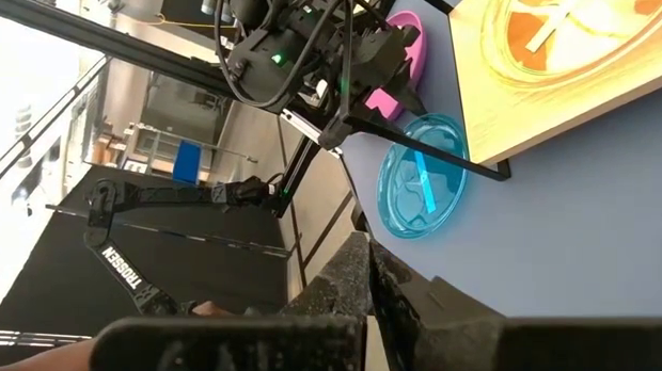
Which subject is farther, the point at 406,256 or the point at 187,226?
the point at 187,226

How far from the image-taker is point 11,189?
10.466 ft

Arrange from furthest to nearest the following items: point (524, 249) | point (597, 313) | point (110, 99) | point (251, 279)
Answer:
point (110, 99), point (251, 279), point (524, 249), point (597, 313)

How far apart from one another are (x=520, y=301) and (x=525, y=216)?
0.070m

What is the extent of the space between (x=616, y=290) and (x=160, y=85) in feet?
15.384

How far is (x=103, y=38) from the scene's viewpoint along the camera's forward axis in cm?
55.1

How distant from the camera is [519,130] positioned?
274 millimetres

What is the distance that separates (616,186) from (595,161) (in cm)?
2.4

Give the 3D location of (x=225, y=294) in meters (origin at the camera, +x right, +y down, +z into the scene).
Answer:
(-0.726, 0.754, 2.368)

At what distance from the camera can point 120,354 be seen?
0.120 feet

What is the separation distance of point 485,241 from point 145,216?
2751 millimetres

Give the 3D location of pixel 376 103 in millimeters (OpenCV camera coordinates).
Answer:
(72, -130, 553)

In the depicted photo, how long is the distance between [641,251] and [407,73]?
286mm

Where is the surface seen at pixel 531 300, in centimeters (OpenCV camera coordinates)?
(16.1, 9.2, 27.7)

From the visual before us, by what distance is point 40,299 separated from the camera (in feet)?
5.560

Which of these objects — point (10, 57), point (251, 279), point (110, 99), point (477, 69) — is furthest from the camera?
point (110, 99)

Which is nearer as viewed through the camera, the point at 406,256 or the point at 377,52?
the point at 377,52

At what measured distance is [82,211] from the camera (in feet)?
7.327

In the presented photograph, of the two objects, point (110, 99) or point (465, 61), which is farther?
point (110, 99)

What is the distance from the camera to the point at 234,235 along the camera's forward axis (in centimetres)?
282.4

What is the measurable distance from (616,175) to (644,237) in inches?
1.80

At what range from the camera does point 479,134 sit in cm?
30.7

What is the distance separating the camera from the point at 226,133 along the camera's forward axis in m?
4.497
